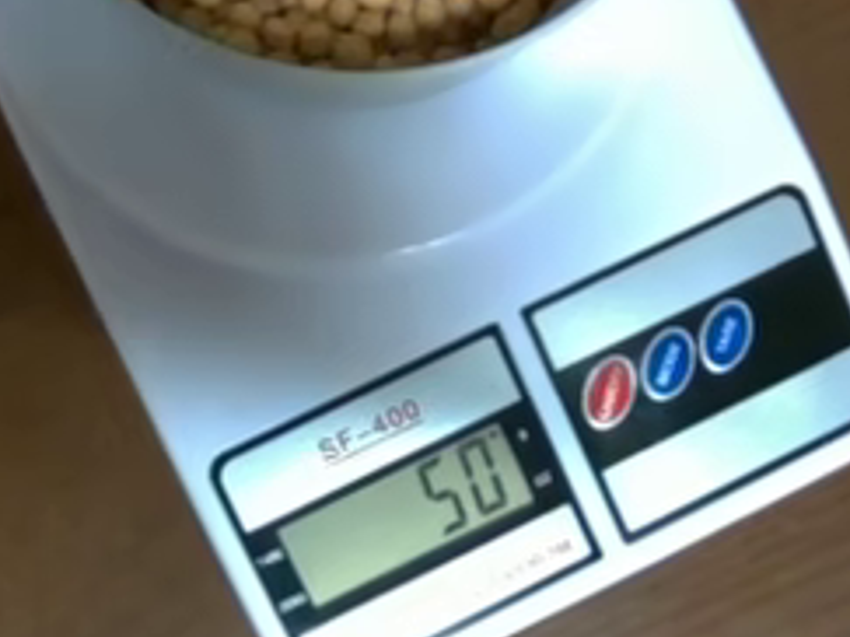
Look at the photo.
Q: Where the scale at x=480, y=295 currently is, that's where the display at x=459, y=488 should go; what's the move in the camera's left/right, up/down and forward/back directions?
A: 0.4 cm to the right, 4.0 cm up, 0.2 cm back
Q: Hey, can you tell me if the display is narrower than 0.8 cm? Return a boolean.
A: false
